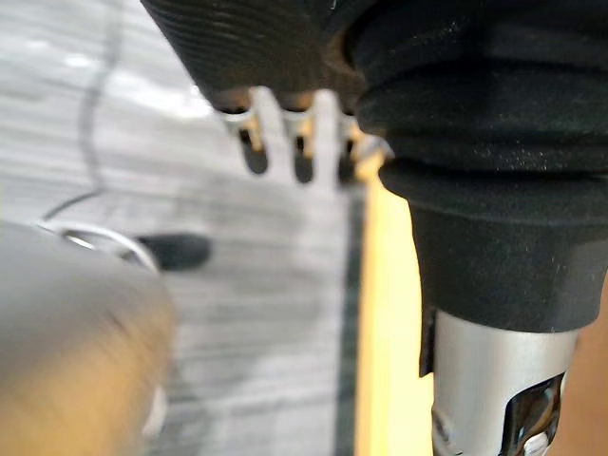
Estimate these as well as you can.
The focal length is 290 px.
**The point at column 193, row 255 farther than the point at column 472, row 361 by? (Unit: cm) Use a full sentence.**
The depth of the point at column 193, row 255 exceeds that of the point at column 472, row 361 by 46.6 cm.

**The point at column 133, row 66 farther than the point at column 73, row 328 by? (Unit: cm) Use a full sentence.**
The depth of the point at column 133, row 66 exceeds that of the point at column 73, row 328 by 44.1 cm.

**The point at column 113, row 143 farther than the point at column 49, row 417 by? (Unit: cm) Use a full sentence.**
The depth of the point at column 113, row 143 exceeds that of the point at column 49, row 417 by 44.1 cm.

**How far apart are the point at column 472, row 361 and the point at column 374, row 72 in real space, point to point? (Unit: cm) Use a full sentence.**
A string stretched from the point at column 472, row 361 to the point at column 374, row 72 would measure 7.2 cm.

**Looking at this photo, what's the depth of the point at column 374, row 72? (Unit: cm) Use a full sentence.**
Seen from the camera, the point at column 374, row 72 lies at a depth of 6.4 cm.

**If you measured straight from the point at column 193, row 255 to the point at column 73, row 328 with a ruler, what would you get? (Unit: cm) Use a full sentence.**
The real-world distance between the point at column 193, row 255 and the point at column 73, row 328 is approximately 47.9 cm.

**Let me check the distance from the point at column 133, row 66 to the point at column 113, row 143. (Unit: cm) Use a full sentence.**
The point at column 133, row 66 and the point at column 113, row 143 sit about 15.1 cm from each other.

